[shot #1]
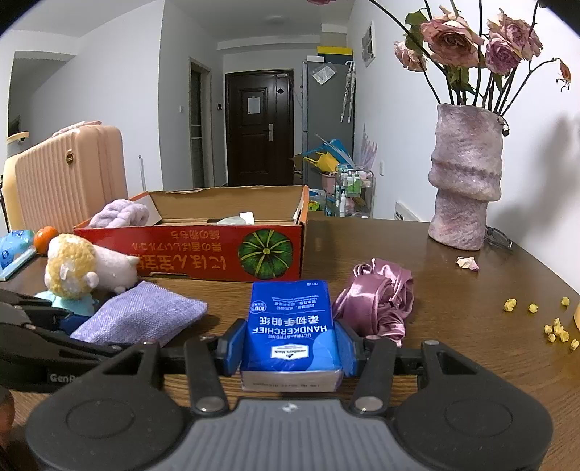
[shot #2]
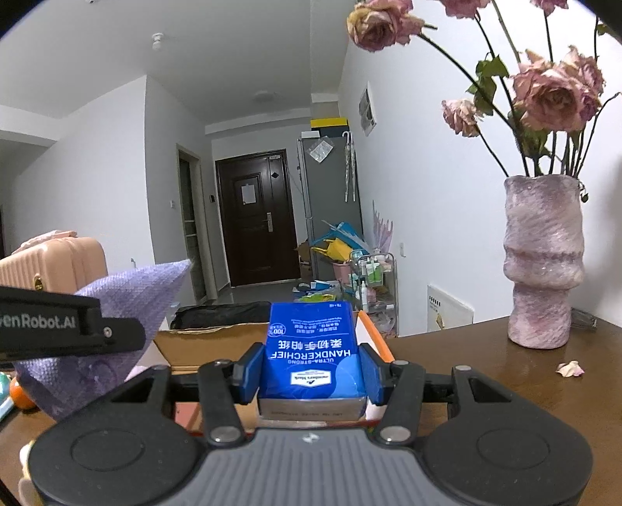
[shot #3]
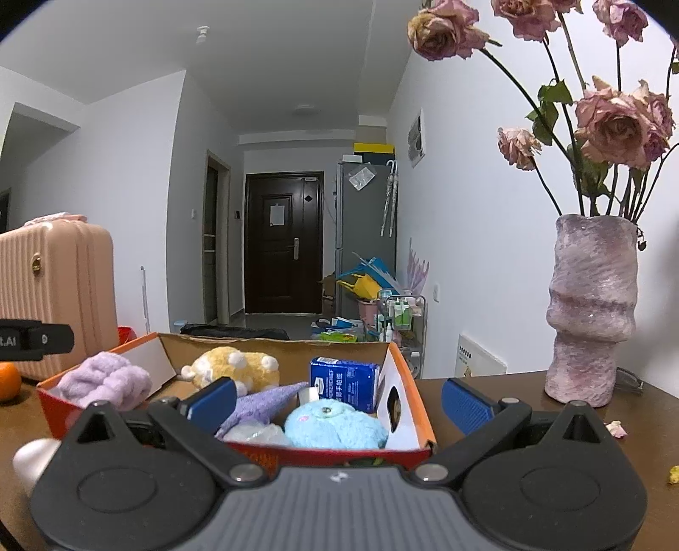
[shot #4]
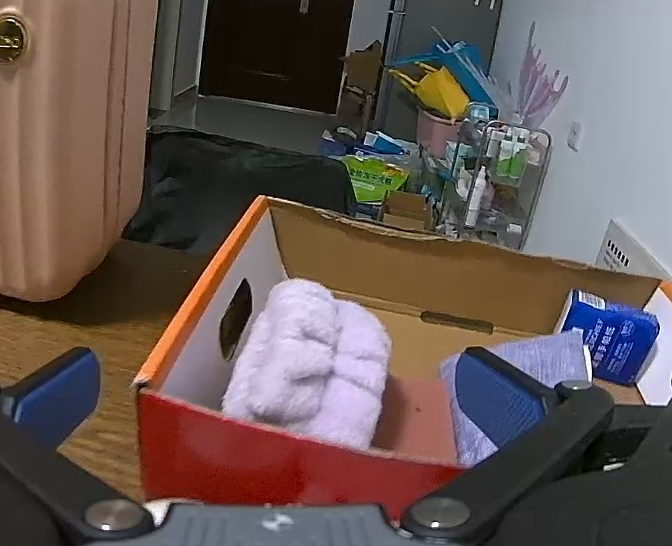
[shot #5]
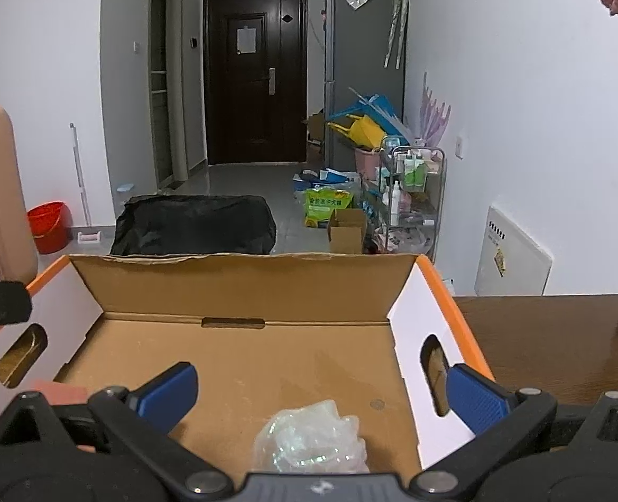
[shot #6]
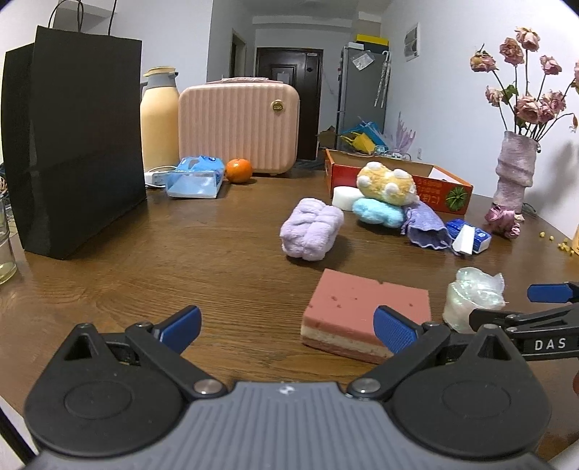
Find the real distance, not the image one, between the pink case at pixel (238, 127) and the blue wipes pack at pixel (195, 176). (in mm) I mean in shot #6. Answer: 210 mm
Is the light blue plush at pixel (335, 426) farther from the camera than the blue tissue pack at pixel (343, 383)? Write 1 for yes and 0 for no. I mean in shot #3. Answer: 0
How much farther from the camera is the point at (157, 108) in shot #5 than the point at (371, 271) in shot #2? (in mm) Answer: 1492 mm
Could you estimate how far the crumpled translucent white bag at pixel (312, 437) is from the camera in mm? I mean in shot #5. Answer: 167 mm
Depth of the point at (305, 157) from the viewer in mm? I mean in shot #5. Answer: 4602 mm
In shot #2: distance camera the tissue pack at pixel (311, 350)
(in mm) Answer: 140 mm
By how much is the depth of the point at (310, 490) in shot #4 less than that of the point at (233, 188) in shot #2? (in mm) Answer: 4213 mm
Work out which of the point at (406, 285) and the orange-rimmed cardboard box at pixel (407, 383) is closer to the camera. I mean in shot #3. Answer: The orange-rimmed cardboard box at pixel (407, 383)
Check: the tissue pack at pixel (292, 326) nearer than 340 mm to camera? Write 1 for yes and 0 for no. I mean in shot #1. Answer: 1
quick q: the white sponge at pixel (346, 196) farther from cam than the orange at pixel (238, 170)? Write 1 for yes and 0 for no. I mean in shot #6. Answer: 0
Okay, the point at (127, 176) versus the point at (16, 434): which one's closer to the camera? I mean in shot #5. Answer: The point at (16, 434)
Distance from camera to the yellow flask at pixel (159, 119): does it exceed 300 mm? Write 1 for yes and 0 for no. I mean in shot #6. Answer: 1
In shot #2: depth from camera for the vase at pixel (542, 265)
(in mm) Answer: 285 mm
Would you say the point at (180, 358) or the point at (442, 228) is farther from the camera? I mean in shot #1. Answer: The point at (442, 228)
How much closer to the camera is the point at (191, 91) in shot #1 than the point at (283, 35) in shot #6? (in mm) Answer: 764 mm
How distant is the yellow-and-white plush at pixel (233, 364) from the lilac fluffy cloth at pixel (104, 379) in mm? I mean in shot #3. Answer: 124 mm
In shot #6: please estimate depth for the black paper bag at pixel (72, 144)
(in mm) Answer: 265 mm
